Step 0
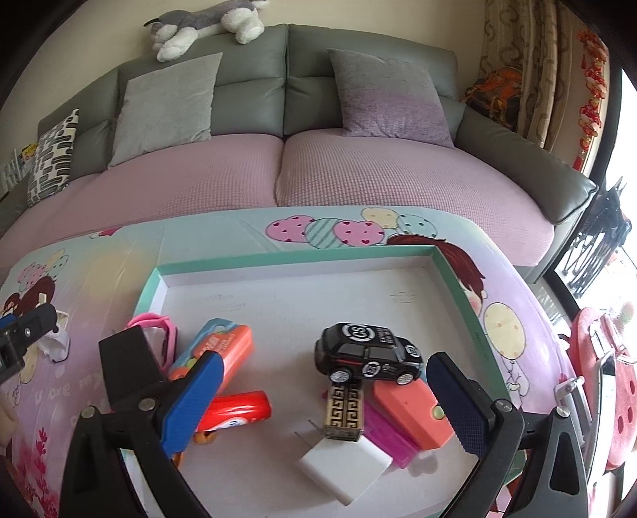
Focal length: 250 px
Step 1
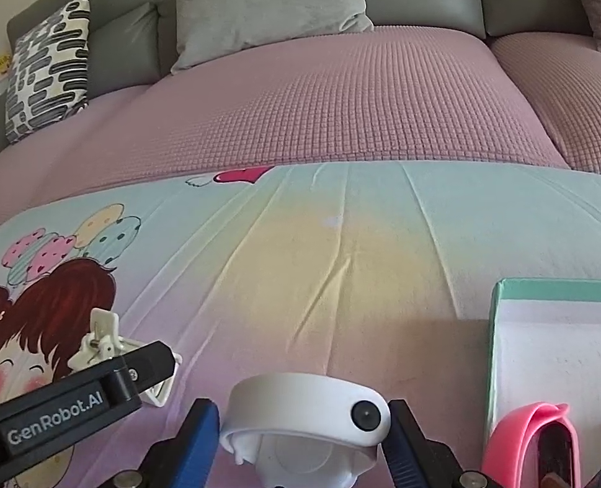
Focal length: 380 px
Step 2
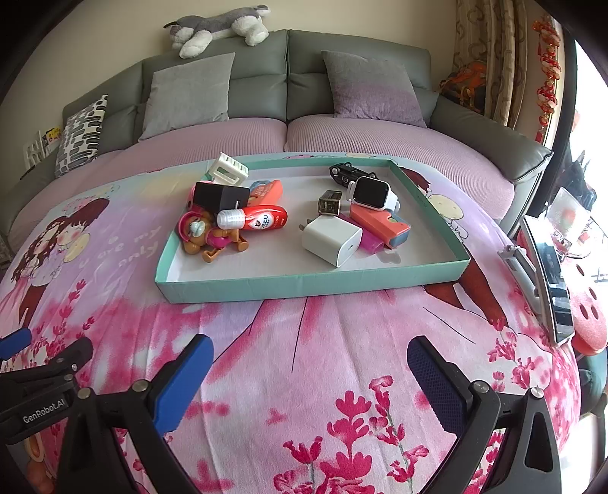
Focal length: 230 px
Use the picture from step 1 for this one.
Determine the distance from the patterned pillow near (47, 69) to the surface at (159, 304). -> Approx. 0.974 m.
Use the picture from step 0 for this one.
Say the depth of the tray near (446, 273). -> Approx. 0.220 m.
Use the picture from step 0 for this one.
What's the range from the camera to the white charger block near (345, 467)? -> Approx. 0.109 m.
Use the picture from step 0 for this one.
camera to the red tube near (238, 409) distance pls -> Approx. 0.129 m.
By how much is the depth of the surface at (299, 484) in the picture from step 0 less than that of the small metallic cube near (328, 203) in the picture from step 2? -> 0.100 m.
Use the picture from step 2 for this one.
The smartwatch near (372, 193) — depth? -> Approx. 0.238 m.
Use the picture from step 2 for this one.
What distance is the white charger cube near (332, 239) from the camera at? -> Approx. 0.203 m.
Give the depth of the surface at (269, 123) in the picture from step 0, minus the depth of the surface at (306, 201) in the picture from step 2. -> 0.436 m.
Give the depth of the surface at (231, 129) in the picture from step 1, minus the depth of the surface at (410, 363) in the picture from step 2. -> 0.317 m.
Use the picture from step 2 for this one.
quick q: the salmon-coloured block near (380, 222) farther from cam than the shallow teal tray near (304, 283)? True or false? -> True.
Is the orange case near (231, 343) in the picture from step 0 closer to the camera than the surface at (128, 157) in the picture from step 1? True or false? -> True.
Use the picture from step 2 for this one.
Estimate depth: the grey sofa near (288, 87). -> Approx. 0.821 m.
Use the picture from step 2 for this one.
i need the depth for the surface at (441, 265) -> Approx. 0.183 m.
